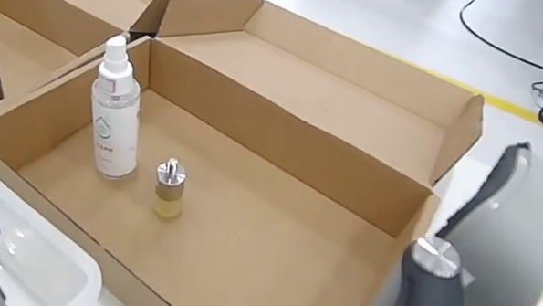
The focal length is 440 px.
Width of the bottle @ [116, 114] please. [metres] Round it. roughly 0.04 metres
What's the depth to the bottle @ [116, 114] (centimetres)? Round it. roughly 36 centimetres
